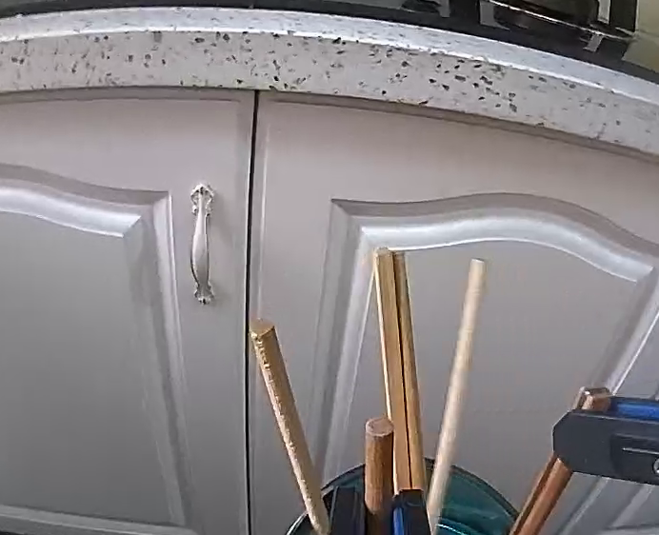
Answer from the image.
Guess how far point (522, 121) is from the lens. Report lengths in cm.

37.7 centimeters

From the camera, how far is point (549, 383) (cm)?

55.5 centimeters

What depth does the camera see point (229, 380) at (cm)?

55.0 centimeters

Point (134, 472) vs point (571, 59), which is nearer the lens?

point (571, 59)

